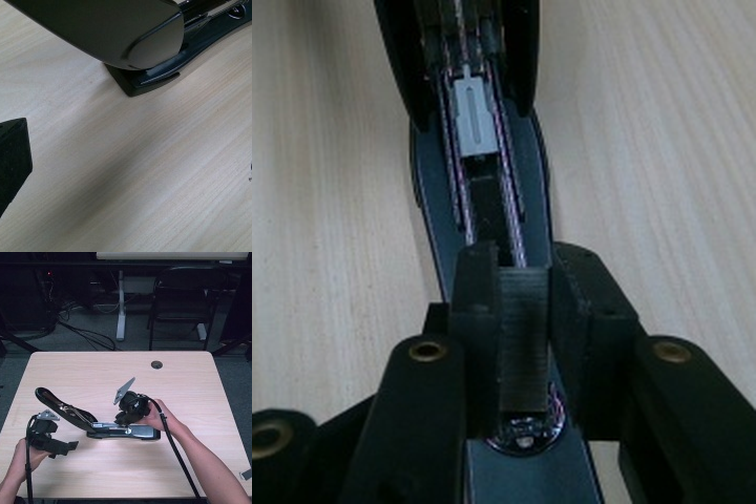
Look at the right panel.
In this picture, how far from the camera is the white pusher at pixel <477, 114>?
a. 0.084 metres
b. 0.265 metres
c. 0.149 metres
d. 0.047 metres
c
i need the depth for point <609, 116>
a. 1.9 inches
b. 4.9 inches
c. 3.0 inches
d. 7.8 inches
d
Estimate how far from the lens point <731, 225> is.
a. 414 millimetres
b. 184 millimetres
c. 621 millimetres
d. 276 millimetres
b
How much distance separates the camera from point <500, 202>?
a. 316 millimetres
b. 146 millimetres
b
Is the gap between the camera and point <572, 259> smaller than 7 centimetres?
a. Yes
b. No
b
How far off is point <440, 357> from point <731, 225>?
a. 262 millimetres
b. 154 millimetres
b
